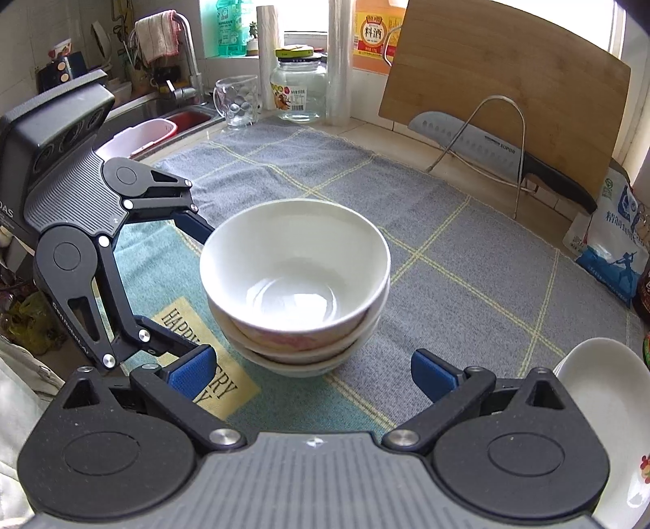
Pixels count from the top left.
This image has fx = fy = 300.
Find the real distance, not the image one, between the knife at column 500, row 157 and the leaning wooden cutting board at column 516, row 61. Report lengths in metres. 0.149 metres.
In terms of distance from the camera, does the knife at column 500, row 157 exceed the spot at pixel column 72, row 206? Yes.
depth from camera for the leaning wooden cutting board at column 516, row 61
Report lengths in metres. 0.260 metres.
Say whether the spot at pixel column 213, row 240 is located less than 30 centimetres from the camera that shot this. Yes.
